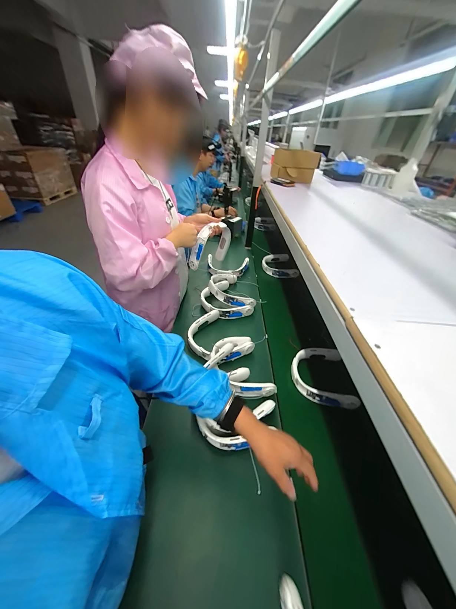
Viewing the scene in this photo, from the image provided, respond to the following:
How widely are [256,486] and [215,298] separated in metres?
0.739

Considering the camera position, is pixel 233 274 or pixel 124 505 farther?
pixel 233 274

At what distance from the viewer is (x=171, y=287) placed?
35.19 inches

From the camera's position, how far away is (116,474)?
0.786 feet

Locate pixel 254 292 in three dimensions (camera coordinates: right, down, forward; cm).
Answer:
(14.0, -6.4, 119.9)

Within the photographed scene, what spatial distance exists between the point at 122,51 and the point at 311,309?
1033 millimetres

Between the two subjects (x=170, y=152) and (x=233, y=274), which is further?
(x=233, y=274)

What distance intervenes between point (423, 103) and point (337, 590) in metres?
2.230

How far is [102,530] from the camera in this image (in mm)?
231

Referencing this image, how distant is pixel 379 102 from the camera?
1756mm

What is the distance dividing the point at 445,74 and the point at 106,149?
6.048ft

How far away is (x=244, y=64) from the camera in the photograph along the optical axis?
1219 mm

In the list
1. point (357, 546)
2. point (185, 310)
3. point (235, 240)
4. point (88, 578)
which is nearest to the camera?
point (88, 578)

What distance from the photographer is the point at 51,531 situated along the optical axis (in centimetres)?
18.7

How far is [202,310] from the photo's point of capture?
1048mm

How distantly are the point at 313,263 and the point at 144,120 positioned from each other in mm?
633

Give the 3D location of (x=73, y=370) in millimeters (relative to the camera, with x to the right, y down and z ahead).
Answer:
(-157, 67, 228)

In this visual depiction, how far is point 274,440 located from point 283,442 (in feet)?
0.061

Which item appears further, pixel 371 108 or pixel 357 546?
pixel 371 108

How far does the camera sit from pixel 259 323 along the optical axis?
1.017 m

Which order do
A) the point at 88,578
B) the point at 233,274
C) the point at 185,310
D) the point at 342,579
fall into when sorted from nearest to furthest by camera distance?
the point at 88,578
the point at 342,579
the point at 185,310
the point at 233,274

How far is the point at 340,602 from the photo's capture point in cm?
38.1

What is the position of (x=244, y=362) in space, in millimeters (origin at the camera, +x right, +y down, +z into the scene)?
(63, 221, 859)
